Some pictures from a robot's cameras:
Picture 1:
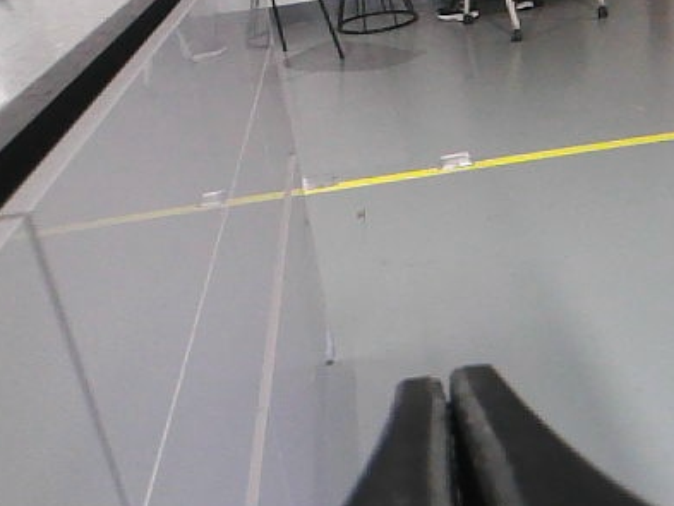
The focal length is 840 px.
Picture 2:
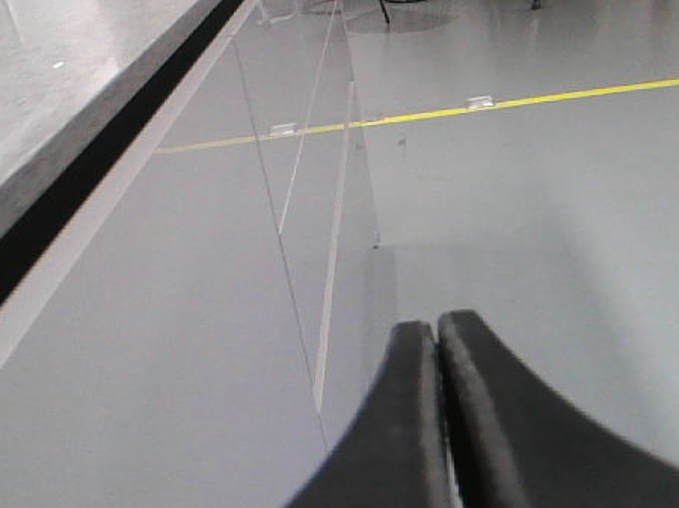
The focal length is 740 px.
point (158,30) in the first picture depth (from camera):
0.72 meters.
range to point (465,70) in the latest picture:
3.19 meters.
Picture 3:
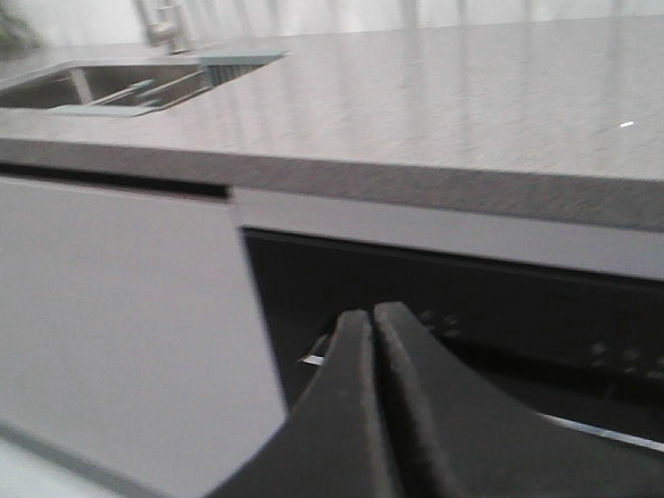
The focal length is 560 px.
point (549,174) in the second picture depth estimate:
2.18 meters.
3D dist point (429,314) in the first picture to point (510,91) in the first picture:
1.59 meters.
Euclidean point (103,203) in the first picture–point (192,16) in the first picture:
0.39 meters.
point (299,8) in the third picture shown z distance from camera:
1.13 meters.
